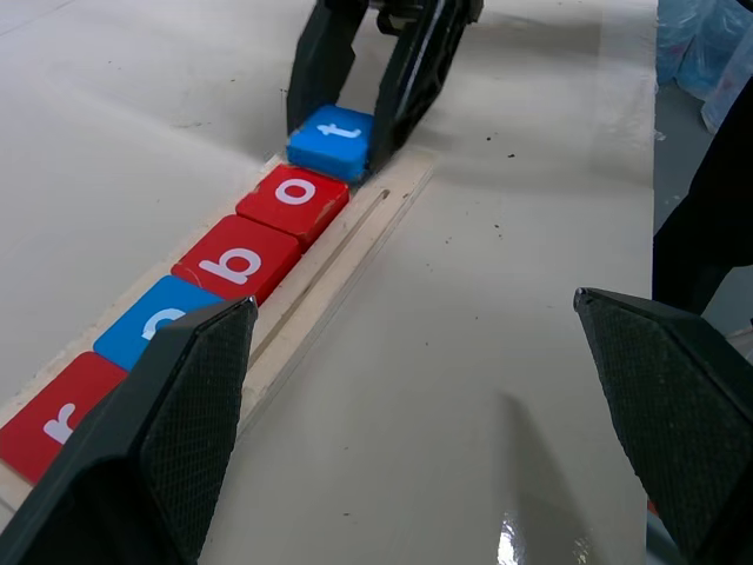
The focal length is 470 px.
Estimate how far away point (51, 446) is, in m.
0.106
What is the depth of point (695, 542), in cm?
6.5
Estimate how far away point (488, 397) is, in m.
0.129
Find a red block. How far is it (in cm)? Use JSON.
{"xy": [32, 438], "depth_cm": 10.7}
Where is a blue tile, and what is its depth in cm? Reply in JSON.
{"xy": [173, 297], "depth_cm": 13.2}
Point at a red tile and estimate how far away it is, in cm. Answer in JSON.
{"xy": [244, 258], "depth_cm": 14.3}
